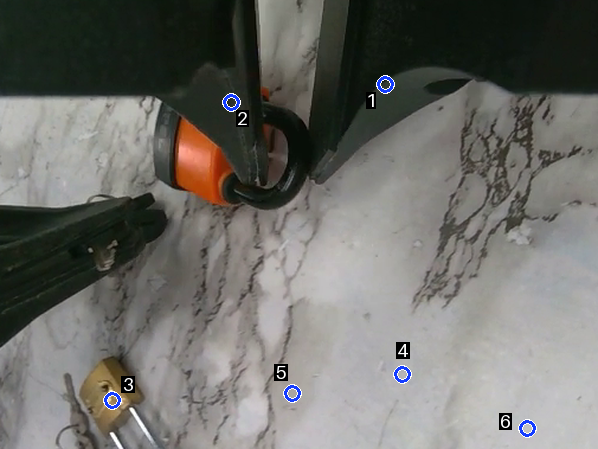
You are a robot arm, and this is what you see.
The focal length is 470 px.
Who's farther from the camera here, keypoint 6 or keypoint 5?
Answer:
keypoint 5
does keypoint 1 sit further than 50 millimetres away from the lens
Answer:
yes
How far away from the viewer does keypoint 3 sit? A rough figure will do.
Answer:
about 208 millimetres
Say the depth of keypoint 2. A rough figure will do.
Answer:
about 83 millimetres
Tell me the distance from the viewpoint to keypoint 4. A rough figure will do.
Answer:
about 154 millimetres
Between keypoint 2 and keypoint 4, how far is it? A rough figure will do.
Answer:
about 111 millimetres
